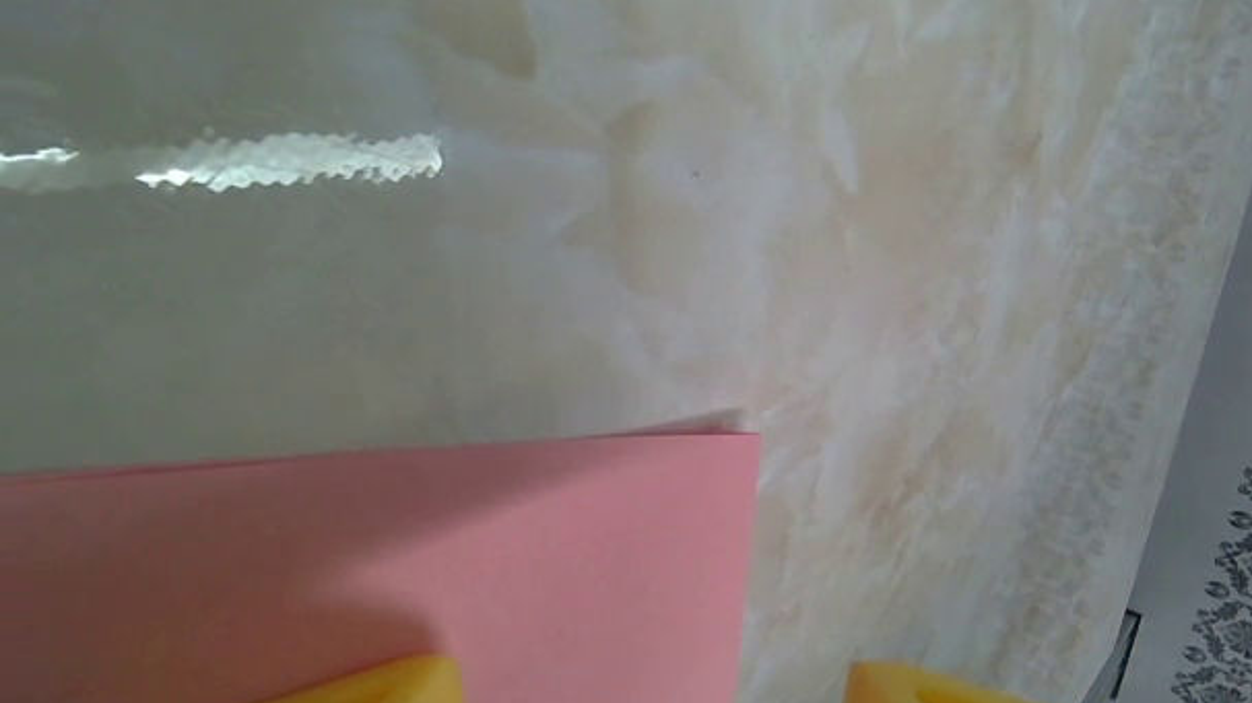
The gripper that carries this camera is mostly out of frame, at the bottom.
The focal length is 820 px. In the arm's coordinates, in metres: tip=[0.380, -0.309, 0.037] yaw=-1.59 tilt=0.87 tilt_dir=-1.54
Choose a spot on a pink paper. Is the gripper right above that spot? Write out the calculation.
Pink paper: at (176, 598)
Going straight down, the gripper lands at: (546, 630)
Gap right in the picture ≈ -0.039 m
Gap up in the picture ≈ 0.025 m
Picture right, in the arm's axes = (cos(yaw), sin(yaw)) = (cos(-1.59), sin(-1.59)) = (-0.019, -1.000)
Picture up, in the arm's axes = (-sin(yaw), cos(yaw)) = (1.000, -0.019)
Move = gap right * picture right + gap up * picture up = -0.039 * (-0.019, -1.000) + 0.025 * (1.000, -0.019) = (0.026, 0.039) m
Goal = tip + move = (0.380, -0.309) + (0.026, 0.039) = (0.406, -0.270) m
Length of the move = sqrt(0.026^2 + 0.039^2) = 0.047 m
Lined up (within 0.02 m)? 0.047 >= 0.02, so no
